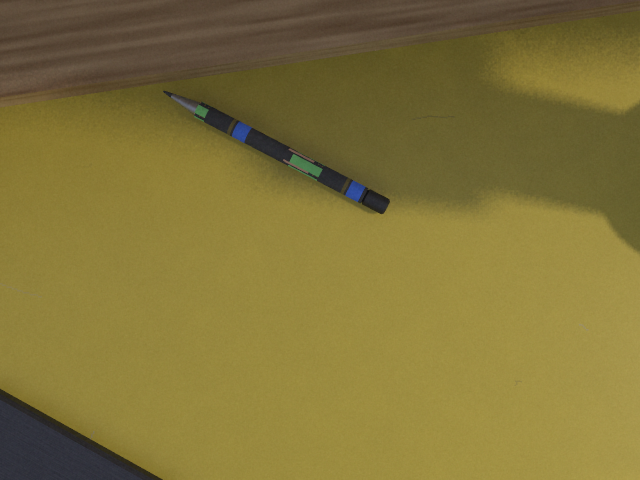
What is the distance between the camera and the pen at x=283, y=153?
Answer:
42.7 cm
Determine whether the spot at pixel x=112, y=58 is positioned at a distance of less than 27 cm from the camera. (yes/no)
Answer:
No
i need the depth for the spot at pixel x=267, y=458
Answer:
42.5 cm
Need depth of the spot at pixel x=528, y=473 from the camera.
Answer:
42.6 cm
Give me the range from the camera to the spot at pixel x=153, y=177.
Answer:
43.5 cm
Camera distance of the spot at pixel x=6, y=449?
Answer:
41.3 cm
In this photo, does the spot at pixel x=124, y=370 lie less than 70 cm from the point the shot was taken from? (yes/no)
Answer:
Yes
the depth at the spot at pixel x=414, y=379?
Answer:
42.9 cm
